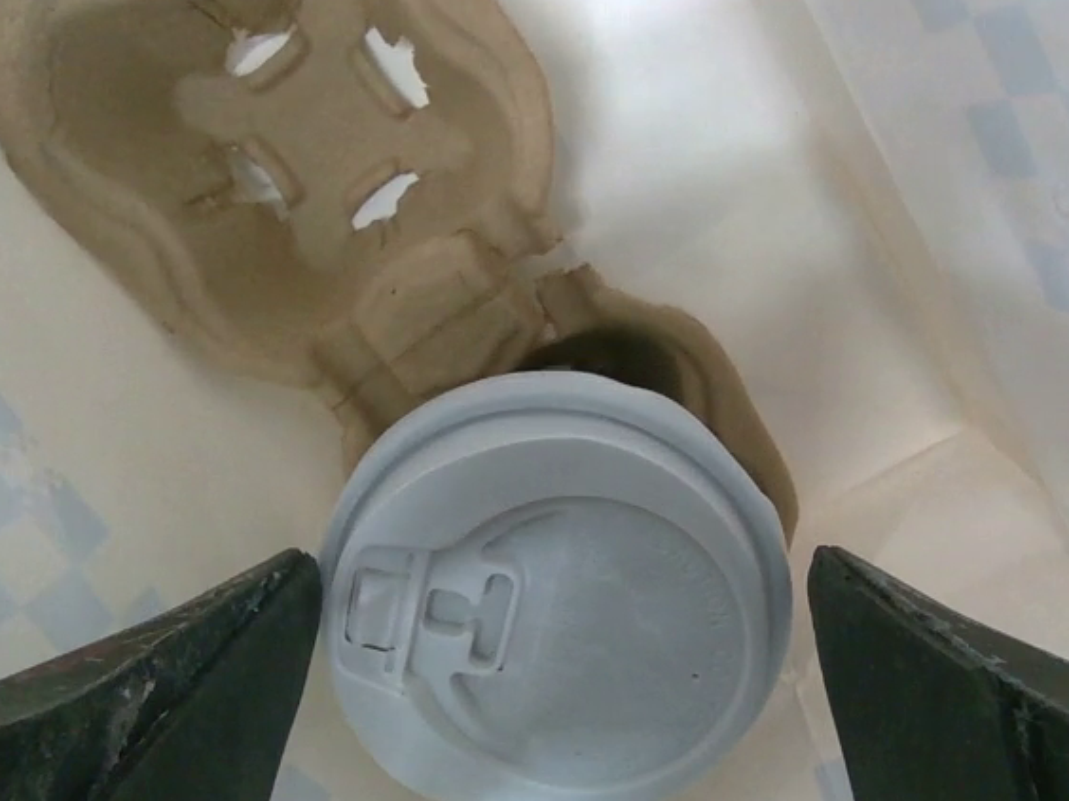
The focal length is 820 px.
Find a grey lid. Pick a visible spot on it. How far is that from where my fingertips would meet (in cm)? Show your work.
Where the fingertips would meet: pixel (564, 564), depth: about 14.9 cm
Grey lid: pixel (554, 593), depth: about 14.1 cm
Forward = object depth - fingertip depth = 14.1 - 14.9 = -0.8 cm
Right of the fingertips: about -0.2 cm
Down from the fingertips: about 0.4 cm
Total distance = sqrt(forward^2 + right^2 + down^2) = sqrt((-0.8)^2 + (-0.2)^2 + 0.4^2) = 0.9 cm
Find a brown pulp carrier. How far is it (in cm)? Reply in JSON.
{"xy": [258, 178], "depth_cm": 21.6}
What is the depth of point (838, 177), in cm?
22.7
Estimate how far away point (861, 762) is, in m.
0.122
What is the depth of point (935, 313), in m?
0.239
